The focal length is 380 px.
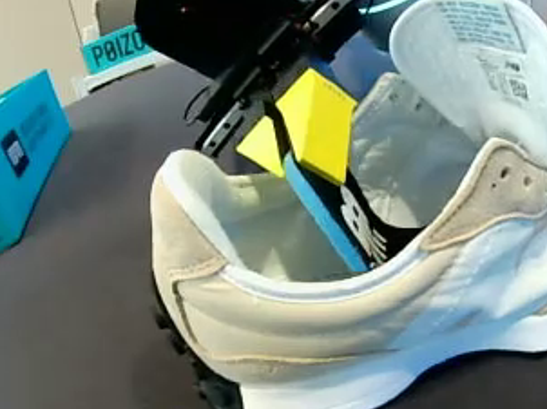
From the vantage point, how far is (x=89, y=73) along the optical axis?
1.543 metres

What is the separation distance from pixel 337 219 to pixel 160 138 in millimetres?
403

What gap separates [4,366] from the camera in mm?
223

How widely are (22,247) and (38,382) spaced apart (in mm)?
201

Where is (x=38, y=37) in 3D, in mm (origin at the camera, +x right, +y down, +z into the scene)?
(-1504, -1136, 1946)

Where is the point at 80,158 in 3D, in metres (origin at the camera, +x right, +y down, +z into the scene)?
(-0.281, -0.078, 0.509)

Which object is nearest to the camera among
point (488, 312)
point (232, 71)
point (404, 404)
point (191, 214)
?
point (191, 214)

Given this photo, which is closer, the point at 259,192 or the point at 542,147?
the point at 542,147

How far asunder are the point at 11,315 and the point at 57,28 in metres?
2.379

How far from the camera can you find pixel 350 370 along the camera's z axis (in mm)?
135

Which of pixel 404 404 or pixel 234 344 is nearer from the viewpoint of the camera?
pixel 234 344

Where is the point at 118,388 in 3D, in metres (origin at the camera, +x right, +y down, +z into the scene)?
(-0.094, 0.101, 0.191)

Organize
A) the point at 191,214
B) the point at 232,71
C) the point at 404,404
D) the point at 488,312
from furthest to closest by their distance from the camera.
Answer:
the point at 232,71 > the point at 404,404 > the point at 488,312 > the point at 191,214

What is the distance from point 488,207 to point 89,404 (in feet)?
0.741

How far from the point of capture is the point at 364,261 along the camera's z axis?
131 mm

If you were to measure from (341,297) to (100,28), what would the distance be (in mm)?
1859

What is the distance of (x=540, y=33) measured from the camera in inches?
3.59

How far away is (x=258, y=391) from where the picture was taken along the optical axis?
0.135m

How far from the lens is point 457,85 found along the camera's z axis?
0.137m

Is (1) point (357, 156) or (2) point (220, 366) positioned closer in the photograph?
(2) point (220, 366)

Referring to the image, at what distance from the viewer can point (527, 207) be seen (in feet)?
0.375

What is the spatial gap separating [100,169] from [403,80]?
15.87 inches

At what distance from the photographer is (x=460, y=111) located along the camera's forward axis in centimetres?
14.4
